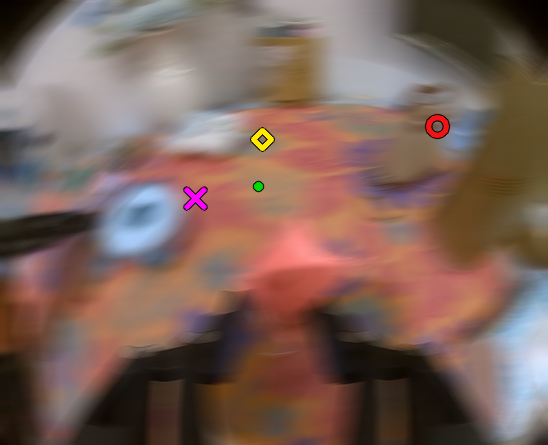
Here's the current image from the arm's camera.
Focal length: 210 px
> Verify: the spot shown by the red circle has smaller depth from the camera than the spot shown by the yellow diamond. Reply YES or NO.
YES
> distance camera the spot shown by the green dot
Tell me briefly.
Maybe 18.8 centimetres.
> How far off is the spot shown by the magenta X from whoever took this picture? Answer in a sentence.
The spot shown by the magenta X sits about 18.6 centimetres away.
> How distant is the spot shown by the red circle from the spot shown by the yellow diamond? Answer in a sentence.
The distance is about 18.7 centimetres.
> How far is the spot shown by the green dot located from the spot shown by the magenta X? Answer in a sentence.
I'd say 6.1 centimetres.
